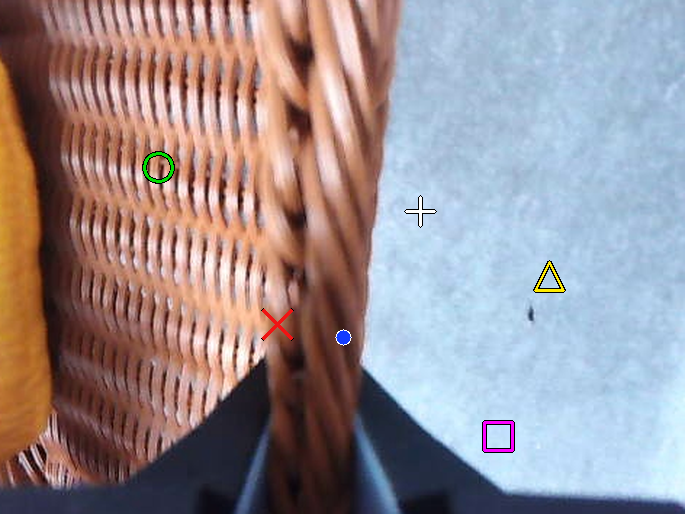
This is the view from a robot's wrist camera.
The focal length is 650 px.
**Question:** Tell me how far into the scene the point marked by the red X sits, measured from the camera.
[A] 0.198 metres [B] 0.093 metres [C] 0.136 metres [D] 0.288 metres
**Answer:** [B]

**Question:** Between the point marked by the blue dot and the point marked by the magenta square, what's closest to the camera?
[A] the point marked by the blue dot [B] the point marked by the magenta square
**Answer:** [A]

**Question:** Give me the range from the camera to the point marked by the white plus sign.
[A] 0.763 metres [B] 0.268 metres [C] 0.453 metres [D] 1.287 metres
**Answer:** [B]

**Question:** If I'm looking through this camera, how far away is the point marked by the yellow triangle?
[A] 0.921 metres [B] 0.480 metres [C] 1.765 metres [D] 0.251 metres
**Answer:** [D]

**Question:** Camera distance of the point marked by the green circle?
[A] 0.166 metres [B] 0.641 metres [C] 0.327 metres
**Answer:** [A]

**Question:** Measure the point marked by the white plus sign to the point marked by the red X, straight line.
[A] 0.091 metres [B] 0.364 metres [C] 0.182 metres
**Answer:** [C]

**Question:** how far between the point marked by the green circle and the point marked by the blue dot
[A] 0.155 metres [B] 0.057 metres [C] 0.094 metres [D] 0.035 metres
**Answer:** [C]

